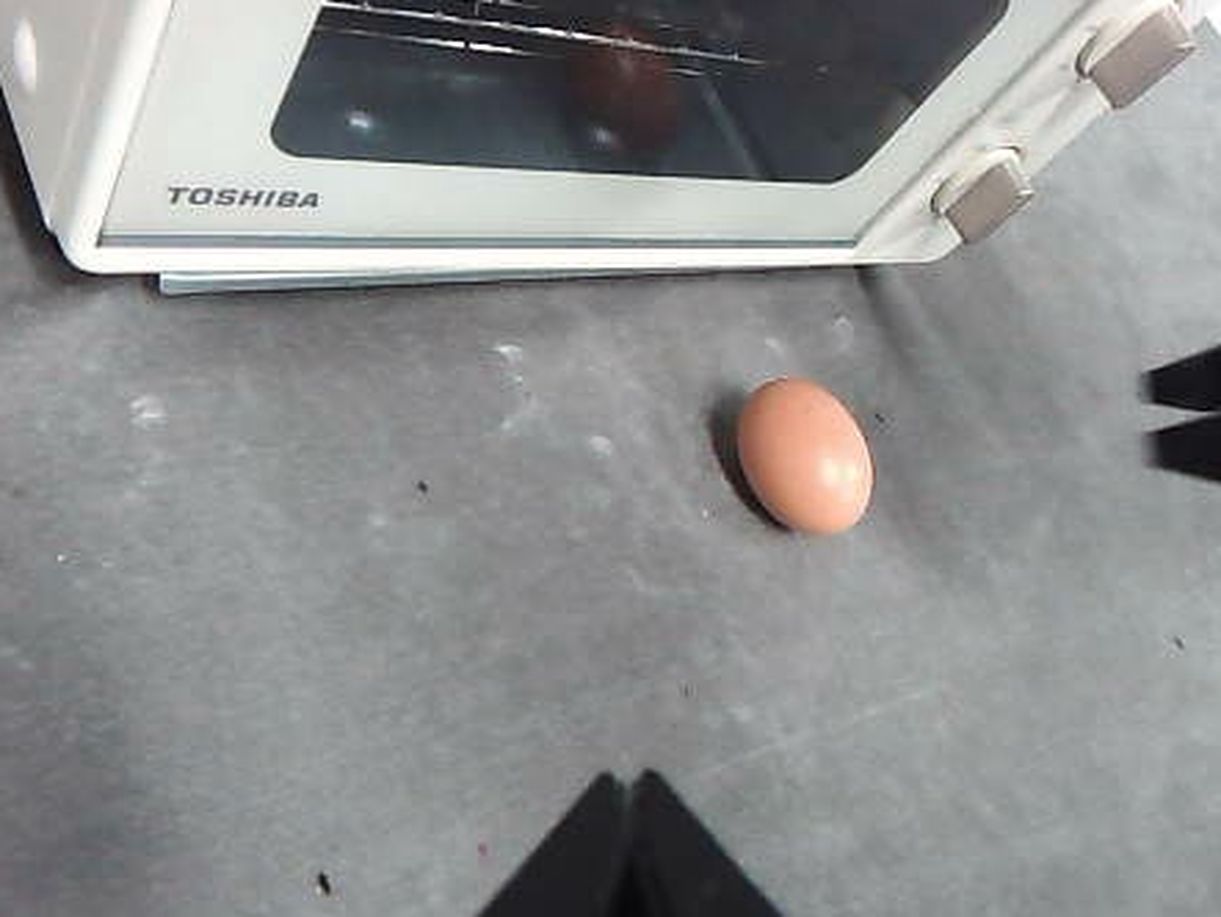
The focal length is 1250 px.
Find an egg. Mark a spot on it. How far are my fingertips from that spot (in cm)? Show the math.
Where the fingertips would meet: pixel (641, 805), depth ≈ 12.3 cm
Egg: pixel (805, 448), depth ≈ 43.8 cm
Forward = object depth − fingertip depth = 43.8 − 12.3 = 31.5 cm
Right of the fingertips ≈ 6.0 cm
Down from the fingertips ≈ -4.9 cm
Total distance = √(forward² + right² + down²) = √(31.5² + 6.0² + (-4.9)²) = 32.4 cm
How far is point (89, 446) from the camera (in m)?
0.330
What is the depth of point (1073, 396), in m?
0.603
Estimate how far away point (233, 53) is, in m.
0.283
